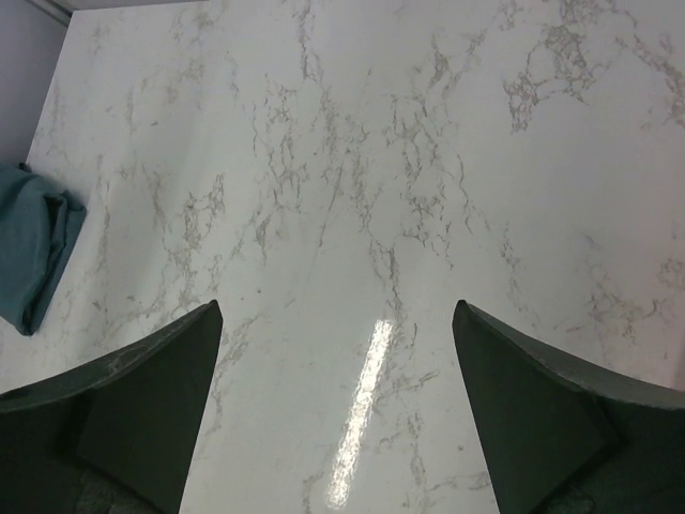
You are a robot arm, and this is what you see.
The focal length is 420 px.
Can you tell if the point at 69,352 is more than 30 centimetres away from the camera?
yes

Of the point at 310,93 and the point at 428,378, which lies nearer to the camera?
the point at 428,378

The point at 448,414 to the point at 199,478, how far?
~27.1 centimetres

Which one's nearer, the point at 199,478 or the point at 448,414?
the point at 448,414

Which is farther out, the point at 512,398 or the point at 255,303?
the point at 255,303

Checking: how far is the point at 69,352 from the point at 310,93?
~46.0 centimetres

